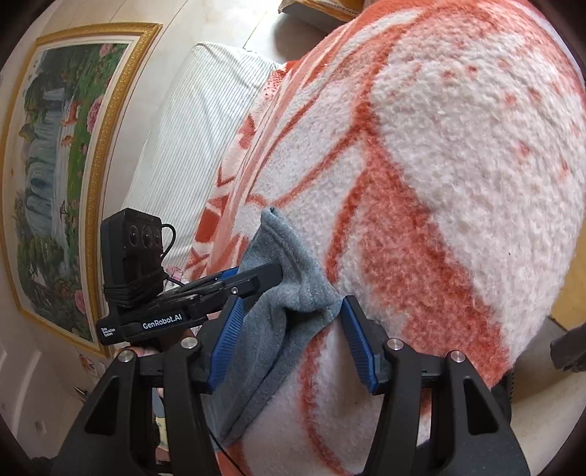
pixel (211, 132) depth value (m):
0.622
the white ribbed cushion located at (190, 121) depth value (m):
0.601
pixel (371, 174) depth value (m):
0.123
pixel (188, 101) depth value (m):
0.577
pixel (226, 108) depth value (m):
0.598
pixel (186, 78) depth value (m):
0.550
